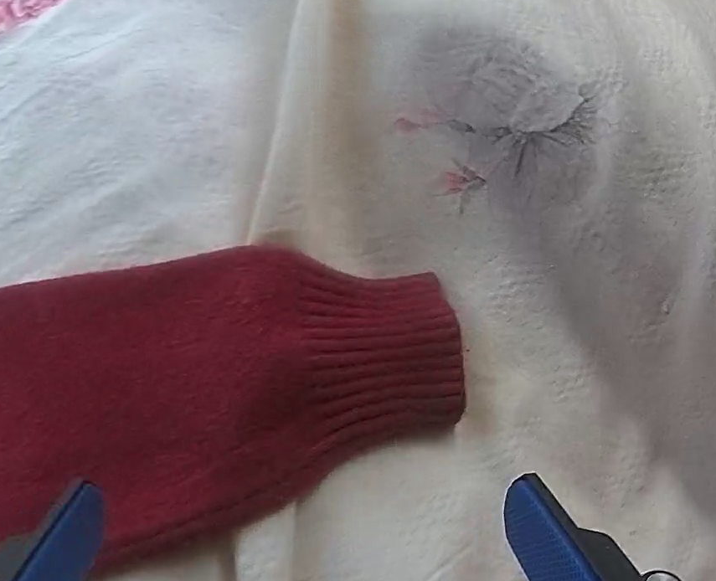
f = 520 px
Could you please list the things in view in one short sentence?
A red knitted sleeve lies on a pale fabric with a floral design, with two blue gripper fingers at the bottom edge.
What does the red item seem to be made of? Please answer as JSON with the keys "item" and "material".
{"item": "red item", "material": "knitted fabric"}
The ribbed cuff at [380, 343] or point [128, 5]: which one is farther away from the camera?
Point [128, 5].
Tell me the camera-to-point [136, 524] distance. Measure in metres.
0.152 m.
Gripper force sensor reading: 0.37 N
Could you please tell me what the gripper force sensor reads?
It reads 0.37 N.
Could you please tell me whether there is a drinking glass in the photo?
No, there isn't.
